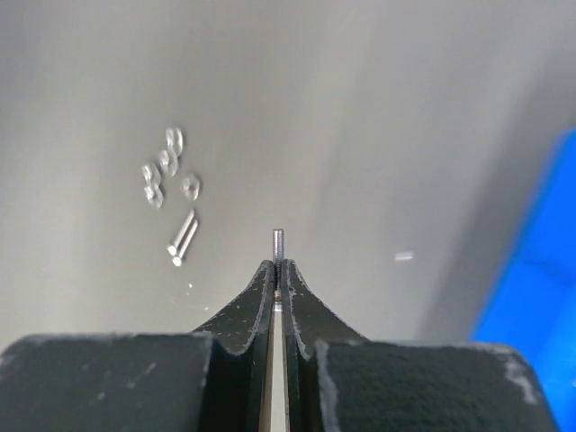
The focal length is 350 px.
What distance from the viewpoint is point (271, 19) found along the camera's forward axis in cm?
23.5

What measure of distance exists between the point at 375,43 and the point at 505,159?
11.3 cm

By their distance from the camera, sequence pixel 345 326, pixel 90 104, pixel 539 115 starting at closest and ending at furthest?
pixel 345 326 < pixel 539 115 < pixel 90 104

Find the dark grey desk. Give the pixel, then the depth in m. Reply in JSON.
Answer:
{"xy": [360, 108], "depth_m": 0.235}

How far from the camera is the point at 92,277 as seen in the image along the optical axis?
0.29m

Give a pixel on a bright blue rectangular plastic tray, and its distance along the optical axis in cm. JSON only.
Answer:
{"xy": [540, 288], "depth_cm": 18.2}

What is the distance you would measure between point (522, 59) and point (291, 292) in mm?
220

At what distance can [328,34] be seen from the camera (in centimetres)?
23.1

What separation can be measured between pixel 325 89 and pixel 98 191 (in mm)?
189

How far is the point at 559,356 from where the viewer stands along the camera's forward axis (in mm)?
158

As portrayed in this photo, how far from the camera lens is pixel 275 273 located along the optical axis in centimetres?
12.7

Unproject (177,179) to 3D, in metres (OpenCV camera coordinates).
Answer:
(-0.082, -0.029, 0.262)

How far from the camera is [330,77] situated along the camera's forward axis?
23.5 cm

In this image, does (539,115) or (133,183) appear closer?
(539,115)

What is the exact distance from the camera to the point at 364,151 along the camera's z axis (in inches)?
9.41

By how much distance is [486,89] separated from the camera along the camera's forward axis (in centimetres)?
22.2

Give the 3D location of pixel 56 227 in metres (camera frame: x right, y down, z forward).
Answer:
(-0.189, 0.007, 0.284)

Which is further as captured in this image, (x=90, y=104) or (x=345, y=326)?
(x=90, y=104)

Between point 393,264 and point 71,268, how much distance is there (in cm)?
25.6
